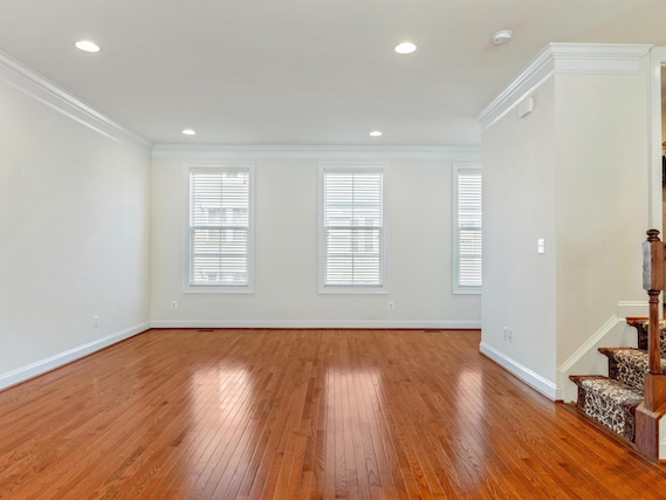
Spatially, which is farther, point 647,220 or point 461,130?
point 461,130

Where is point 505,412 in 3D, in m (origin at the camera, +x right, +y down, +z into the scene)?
(1.30, 1.23, 2.99)

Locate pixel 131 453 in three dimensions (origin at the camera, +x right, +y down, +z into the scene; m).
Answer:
(-1.20, 1.21, 2.38)

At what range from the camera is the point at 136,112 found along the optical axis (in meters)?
4.88

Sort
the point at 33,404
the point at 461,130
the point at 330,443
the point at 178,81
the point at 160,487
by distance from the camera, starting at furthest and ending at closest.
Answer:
1. the point at 461,130
2. the point at 178,81
3. the point at 33,404
4. the point at 330,443
5. the point at 160,487

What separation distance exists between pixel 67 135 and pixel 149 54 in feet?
5.71

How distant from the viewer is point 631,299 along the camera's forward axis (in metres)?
3.22

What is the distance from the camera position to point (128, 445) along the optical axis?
2484 millimetres

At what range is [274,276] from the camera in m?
6.40

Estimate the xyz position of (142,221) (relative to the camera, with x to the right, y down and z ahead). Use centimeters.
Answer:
(-293, -43, 615)

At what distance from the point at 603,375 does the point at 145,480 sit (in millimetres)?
3332

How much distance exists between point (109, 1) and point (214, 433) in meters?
2.95

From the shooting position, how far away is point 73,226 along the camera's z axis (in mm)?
4484

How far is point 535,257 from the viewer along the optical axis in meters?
3.57

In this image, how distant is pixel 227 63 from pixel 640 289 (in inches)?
157

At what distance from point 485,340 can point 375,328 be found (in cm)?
196

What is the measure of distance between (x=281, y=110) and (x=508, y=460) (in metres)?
4.11

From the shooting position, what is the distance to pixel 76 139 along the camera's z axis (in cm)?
455

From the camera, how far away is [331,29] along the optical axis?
9.78 ft

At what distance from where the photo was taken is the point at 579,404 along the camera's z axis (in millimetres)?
3043

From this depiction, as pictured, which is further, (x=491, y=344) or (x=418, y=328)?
(x=418, y=328)

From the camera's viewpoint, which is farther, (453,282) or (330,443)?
(453,282)

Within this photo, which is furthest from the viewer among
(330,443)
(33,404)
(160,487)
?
(33,404)
